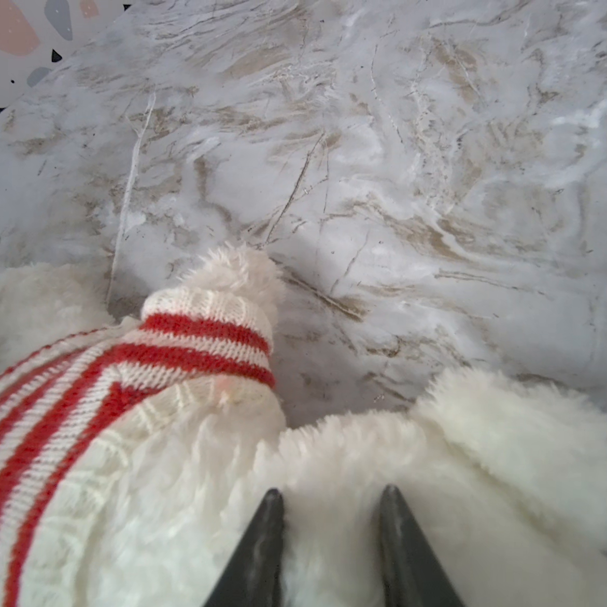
Prompt: To put the teddy bear at x=100, y=469 dead centre, is aiming the camera a bit more to the right the correct fix?
[1] yes
[2] no
Response: 2

Prompt: After flipping this image so left swaps with right, is the sweater at x=20, y=459 on the left or right?
[1] left
[2] right
Response: 2

